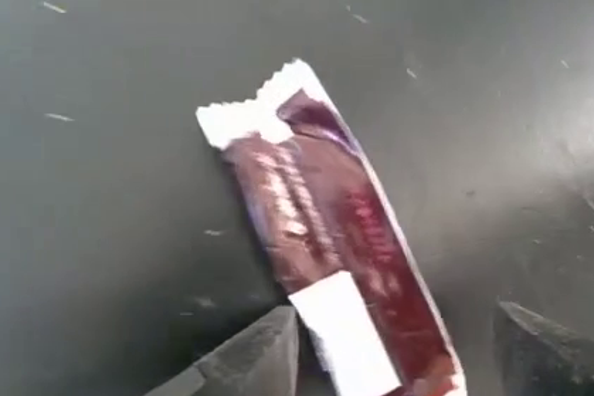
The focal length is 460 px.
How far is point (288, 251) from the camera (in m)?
0.108
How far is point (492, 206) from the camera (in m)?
0.126
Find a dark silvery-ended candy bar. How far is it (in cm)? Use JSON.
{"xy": [348, 276], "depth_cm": 11.0}
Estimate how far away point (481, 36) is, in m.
0.126
